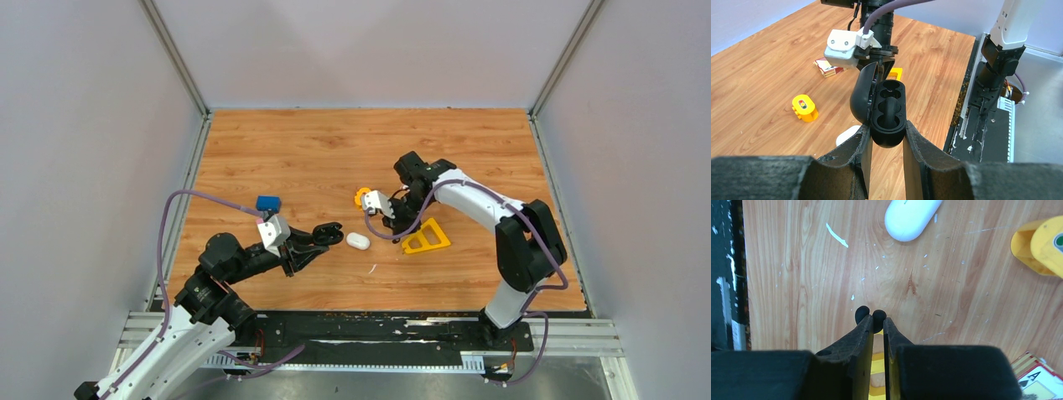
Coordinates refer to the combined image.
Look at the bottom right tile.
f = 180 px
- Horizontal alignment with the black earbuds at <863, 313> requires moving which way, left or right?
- Left
